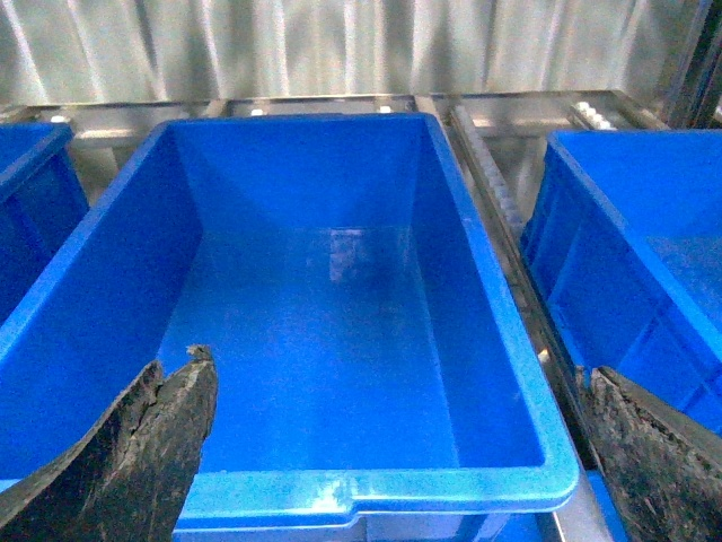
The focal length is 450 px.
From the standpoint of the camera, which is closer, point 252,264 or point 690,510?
point 690,510

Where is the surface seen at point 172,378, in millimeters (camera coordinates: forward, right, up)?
(90, -38, -21)

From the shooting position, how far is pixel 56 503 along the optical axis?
0.061 metres

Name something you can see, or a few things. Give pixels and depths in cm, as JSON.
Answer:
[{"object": "box", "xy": [372, 491], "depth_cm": 21.4}]

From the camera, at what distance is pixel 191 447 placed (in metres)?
0.088

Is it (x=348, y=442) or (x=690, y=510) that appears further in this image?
(x=348, y=442)

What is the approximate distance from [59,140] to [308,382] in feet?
1.503

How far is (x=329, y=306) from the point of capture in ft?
1.874

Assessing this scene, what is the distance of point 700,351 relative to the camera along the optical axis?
316 millimetres

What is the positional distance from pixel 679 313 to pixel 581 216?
17.2 centimetres

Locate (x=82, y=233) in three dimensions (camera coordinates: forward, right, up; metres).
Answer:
(0.390, -0.244, 0.038)

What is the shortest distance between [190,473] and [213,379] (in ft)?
0.064

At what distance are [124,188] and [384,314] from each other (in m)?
0.321

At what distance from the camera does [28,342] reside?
307 mm

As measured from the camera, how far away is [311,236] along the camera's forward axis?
0.689 m

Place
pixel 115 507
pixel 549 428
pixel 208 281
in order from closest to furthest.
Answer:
1. pixel 115 507
2. pixel 549 428
3. pixel 208 281

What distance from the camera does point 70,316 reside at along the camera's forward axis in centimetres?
35.2

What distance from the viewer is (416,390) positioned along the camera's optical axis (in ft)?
1.547
